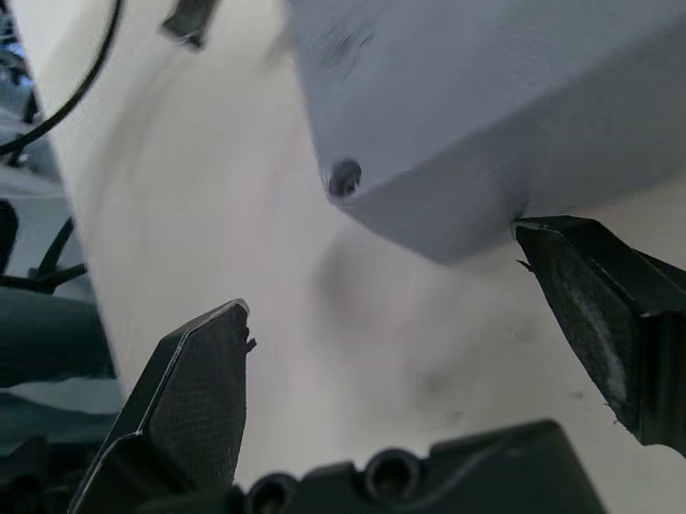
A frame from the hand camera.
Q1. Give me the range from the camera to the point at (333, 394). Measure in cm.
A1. around 12.0 centimeters

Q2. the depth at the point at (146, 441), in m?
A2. around 0.063 meters

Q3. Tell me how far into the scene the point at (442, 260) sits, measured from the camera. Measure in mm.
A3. around 116 millimeters

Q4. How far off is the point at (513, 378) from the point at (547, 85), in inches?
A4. around 2.6 inches

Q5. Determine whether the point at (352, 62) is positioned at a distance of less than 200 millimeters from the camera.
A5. yes

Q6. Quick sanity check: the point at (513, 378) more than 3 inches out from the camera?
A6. yes

